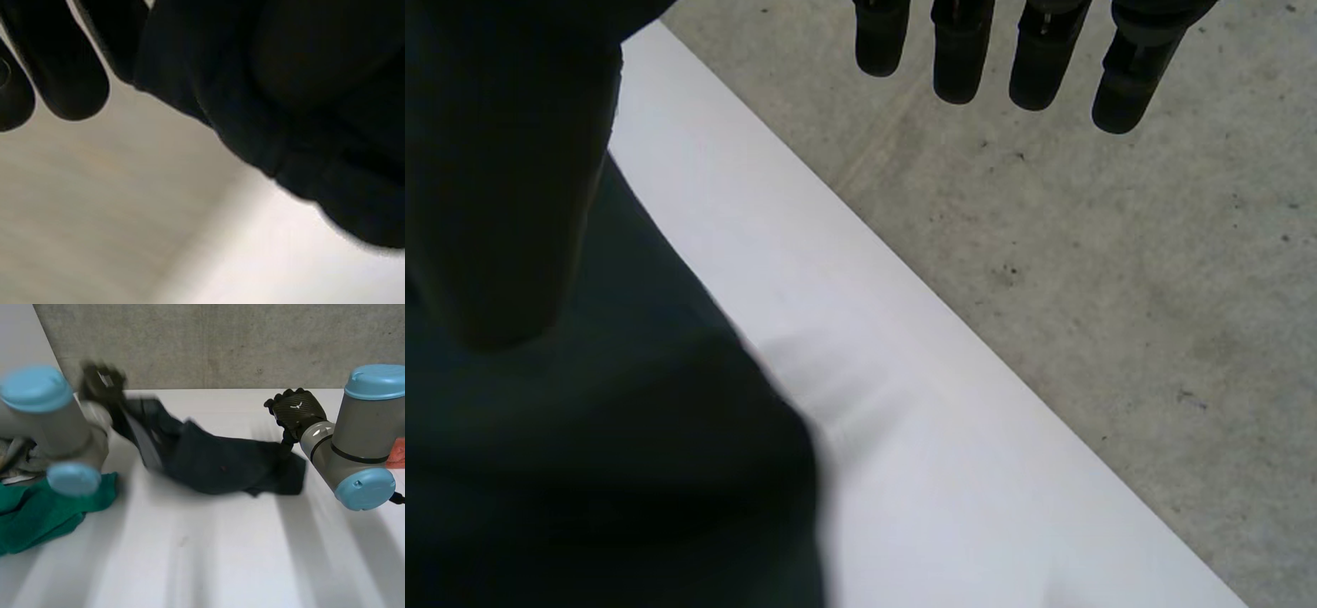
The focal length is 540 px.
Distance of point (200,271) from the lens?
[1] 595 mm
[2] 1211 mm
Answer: 1
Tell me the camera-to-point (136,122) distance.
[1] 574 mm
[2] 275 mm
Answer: 1
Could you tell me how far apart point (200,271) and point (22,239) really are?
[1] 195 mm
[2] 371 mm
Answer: 1
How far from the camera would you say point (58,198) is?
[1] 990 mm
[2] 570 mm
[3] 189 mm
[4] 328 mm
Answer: 2
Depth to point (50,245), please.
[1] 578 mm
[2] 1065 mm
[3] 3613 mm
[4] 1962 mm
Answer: 1
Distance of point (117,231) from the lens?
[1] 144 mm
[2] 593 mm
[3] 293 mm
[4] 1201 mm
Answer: 2
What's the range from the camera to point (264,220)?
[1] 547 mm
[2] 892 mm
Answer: 1
